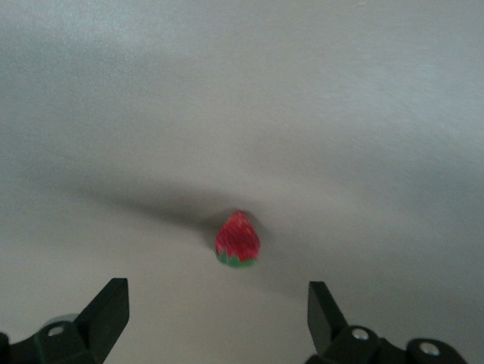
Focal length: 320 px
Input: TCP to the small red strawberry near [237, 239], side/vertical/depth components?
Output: 0.4 in right, 0.7 in up, 2.0 in forward
